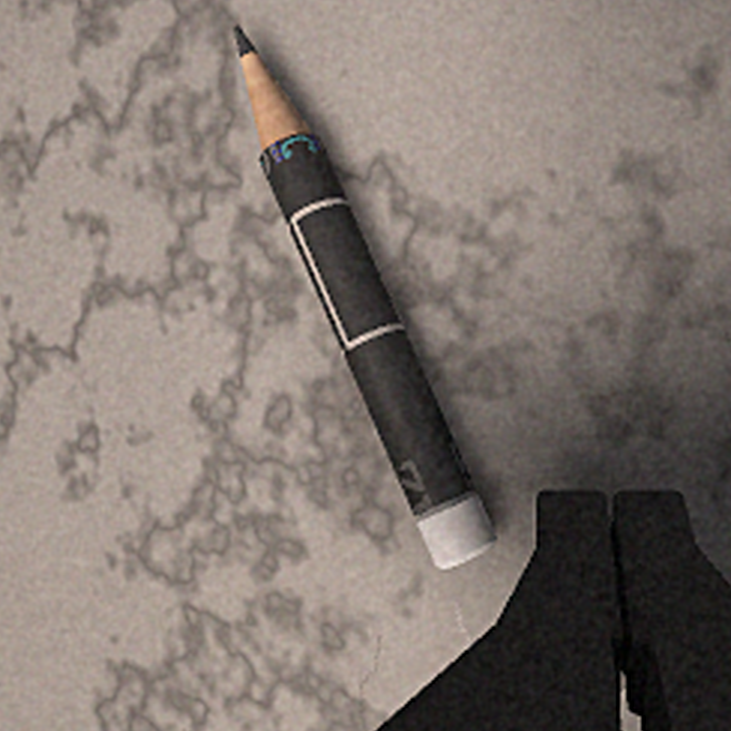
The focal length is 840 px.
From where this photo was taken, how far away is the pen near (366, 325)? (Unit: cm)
About 12.9 cm.
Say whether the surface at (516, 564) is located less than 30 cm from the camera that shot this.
Yes.
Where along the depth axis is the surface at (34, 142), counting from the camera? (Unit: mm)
About 176 mm.
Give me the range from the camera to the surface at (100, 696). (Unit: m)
About 0.177 m.
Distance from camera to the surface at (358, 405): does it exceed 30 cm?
No.
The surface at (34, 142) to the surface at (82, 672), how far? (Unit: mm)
About 104 mm.
